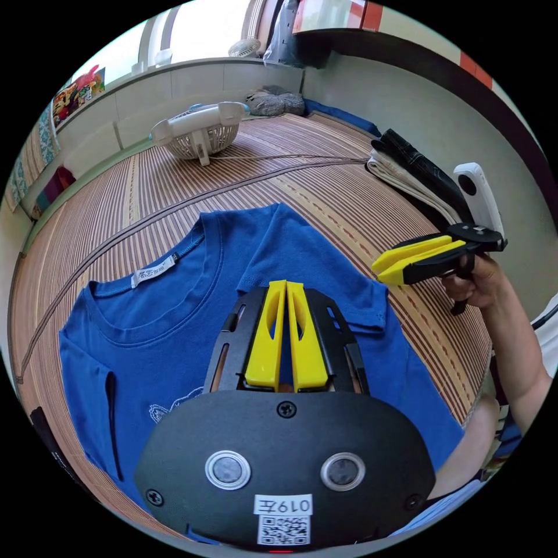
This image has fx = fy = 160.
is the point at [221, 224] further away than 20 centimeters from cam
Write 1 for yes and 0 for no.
1
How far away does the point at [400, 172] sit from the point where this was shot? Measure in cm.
42.6 centimeters.
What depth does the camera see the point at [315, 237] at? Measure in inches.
11.6 inches.
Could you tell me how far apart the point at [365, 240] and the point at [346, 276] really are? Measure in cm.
13.4 centimeters.
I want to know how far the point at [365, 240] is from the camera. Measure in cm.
33.2 centimeters.
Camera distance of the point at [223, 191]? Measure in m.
0.365 meters.
